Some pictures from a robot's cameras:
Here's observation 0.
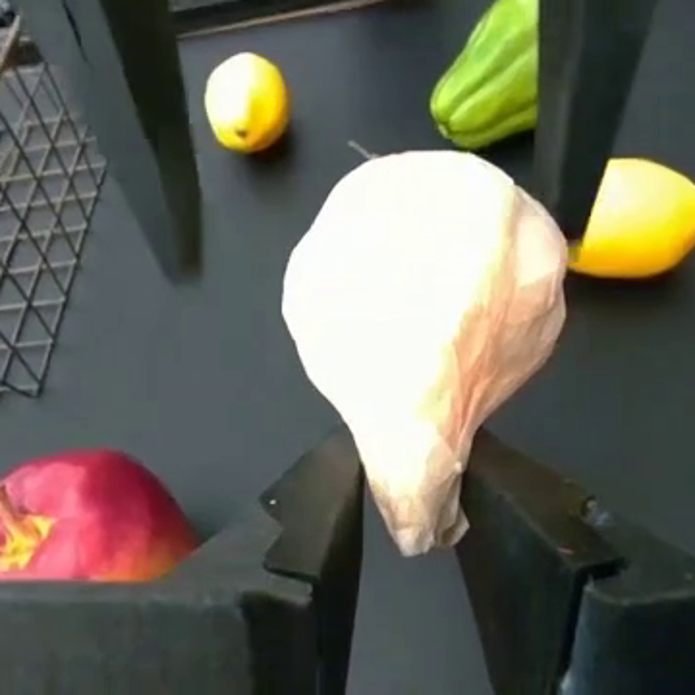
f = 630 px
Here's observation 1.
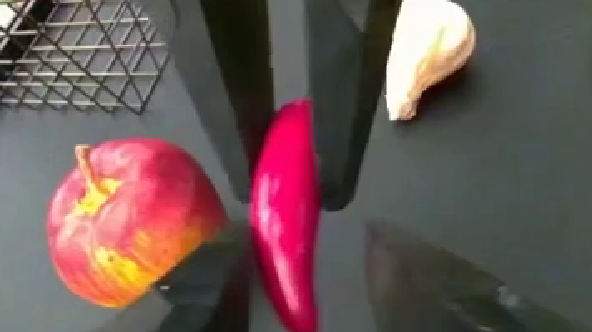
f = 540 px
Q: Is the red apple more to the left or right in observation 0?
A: left
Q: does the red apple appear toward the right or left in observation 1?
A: left
